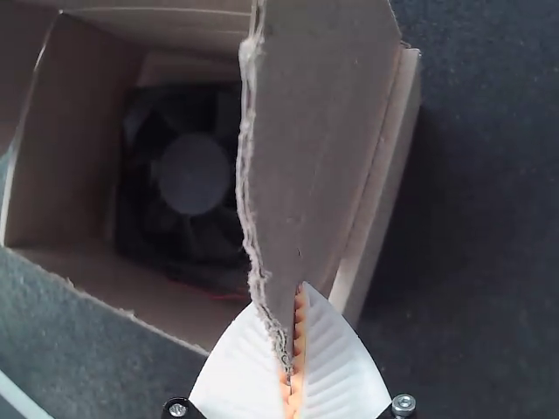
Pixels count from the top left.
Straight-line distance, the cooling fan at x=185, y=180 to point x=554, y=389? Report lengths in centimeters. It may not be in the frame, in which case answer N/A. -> 24.2 centimetres
